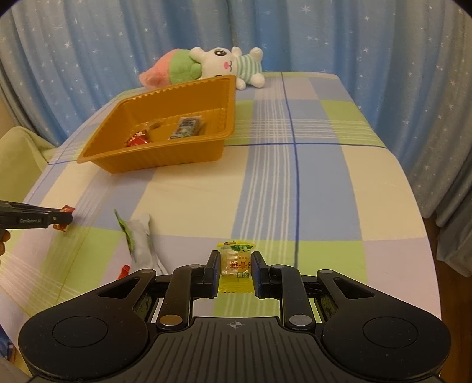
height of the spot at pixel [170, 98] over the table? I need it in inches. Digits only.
2.0
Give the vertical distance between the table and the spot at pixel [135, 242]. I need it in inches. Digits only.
1.1
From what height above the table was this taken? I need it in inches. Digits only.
8.2
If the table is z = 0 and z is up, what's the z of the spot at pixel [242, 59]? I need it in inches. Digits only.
2.9
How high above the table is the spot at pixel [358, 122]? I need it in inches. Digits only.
0.0
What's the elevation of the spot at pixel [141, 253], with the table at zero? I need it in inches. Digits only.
1.0
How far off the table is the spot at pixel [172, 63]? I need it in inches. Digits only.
4.1
